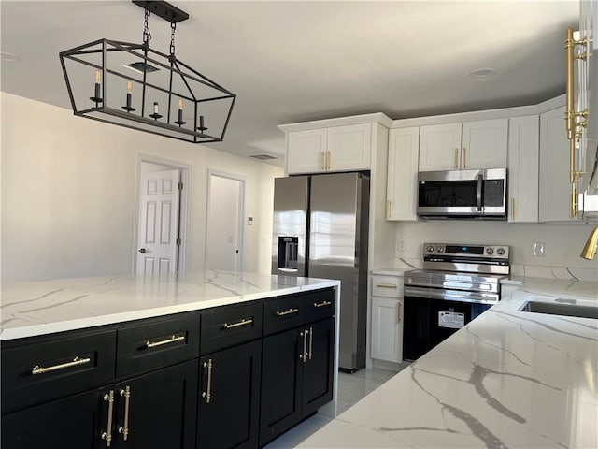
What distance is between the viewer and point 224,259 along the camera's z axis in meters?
6.46

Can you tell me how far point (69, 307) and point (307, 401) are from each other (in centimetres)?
150

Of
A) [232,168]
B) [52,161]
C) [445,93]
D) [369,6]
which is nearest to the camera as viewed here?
[369,6]

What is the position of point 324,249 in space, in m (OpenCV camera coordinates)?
(0.23, 0.22, 3.94)

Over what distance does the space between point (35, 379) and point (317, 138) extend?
3.33 meters

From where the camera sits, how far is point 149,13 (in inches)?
93.0

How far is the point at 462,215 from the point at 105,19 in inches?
118

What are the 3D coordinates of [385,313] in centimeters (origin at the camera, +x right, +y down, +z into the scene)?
(76, 78, 387)

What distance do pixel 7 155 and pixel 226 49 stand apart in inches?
92.1

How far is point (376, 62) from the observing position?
9.62ft

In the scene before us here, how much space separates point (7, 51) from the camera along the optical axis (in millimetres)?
2957

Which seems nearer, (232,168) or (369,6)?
(369,6)

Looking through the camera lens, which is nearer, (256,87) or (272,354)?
(272,354)

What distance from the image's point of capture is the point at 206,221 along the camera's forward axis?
5918 mm

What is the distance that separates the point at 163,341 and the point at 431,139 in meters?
3.07

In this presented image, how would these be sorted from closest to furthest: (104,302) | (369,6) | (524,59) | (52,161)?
(104,302)
(369,6)
(524,59)
(52,161)

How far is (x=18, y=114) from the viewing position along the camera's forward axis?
389cm

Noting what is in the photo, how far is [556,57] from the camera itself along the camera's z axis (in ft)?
9.02

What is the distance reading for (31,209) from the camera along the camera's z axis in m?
3.98

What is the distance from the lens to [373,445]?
0.62 meters

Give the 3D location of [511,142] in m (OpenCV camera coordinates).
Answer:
(1.73, -0.67, 3.59)

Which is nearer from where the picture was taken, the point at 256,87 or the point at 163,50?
the point at 163,50

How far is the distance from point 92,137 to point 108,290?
299 centimetres
